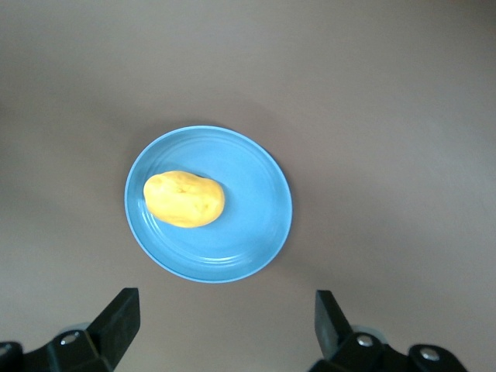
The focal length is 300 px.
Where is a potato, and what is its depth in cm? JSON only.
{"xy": [184, 199], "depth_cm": 31.9}
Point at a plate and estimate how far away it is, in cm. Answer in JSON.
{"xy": [251, 212], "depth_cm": 36.5}
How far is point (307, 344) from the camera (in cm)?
42.2
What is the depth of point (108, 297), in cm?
43.1
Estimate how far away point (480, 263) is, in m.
0.367
